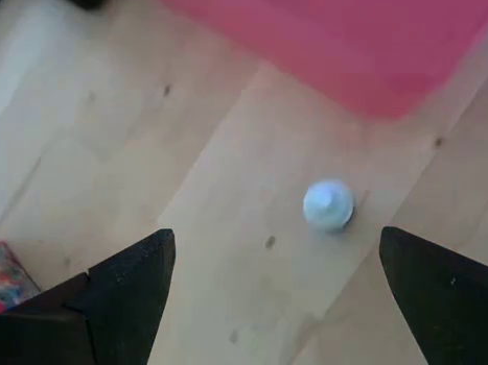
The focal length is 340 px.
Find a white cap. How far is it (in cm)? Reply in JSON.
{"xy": [327, 207], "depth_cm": 11.3}
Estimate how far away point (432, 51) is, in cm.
15.0
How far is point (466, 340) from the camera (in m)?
0.070
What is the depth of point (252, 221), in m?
0.163
